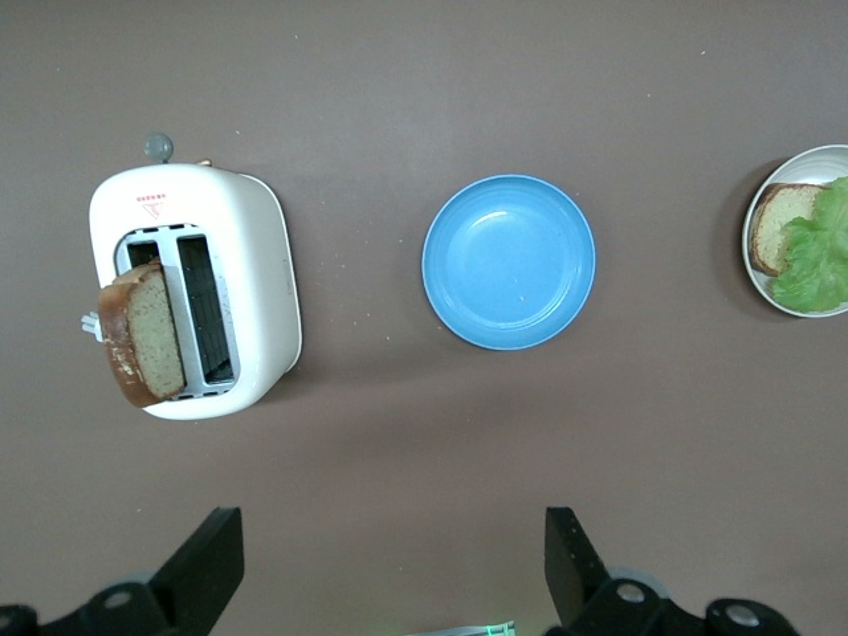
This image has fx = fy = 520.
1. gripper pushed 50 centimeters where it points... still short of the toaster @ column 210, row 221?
Nope.
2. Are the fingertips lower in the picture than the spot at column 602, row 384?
Yep.
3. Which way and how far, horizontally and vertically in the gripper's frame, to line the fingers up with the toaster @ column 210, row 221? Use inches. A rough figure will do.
7 inches to the left, 5 inches up.
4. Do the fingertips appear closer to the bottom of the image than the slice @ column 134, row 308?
Yep.
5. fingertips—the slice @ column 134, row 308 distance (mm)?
roughly 312 millimeters
